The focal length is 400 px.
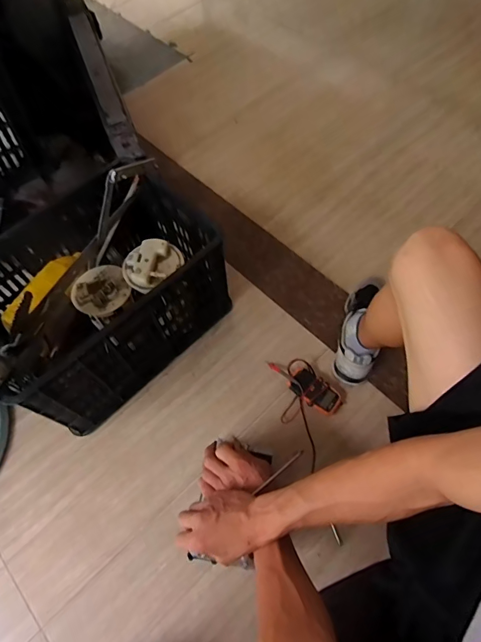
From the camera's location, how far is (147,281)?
75.6 centimetres

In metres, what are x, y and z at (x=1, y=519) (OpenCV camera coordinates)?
(-0.487, 0.404, 0.815)

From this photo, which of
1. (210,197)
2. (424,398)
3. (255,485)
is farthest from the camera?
(210,197)

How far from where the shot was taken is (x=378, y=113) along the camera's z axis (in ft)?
4.16

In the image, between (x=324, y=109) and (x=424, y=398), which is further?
(x=324, y=109)

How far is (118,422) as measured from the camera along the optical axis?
89.5cm

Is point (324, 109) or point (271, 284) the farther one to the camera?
point (324, 109)

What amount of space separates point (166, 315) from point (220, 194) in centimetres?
54.0

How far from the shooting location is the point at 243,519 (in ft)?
1.73

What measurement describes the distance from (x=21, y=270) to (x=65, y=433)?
0.37 meters

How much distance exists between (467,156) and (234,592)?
1.25 meters

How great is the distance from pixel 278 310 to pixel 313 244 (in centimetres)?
23.7

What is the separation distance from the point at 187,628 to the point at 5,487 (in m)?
0.46

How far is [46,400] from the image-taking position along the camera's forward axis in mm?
709

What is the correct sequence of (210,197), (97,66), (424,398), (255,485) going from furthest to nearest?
(97,66) → (210,197) → (255,485) → (424,398)

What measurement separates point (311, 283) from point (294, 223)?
0.22 m

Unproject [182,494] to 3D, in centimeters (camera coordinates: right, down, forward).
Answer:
(-11.9, 35.2, 81.3)

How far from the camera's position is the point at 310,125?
4.269 ft

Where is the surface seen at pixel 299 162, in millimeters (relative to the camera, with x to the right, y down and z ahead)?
(187, -499, 1253)

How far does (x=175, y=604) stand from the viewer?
2.346 feet

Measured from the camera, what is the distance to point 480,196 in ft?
3.76

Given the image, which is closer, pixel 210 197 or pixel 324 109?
pixel 210 197

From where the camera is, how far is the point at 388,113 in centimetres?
125.9
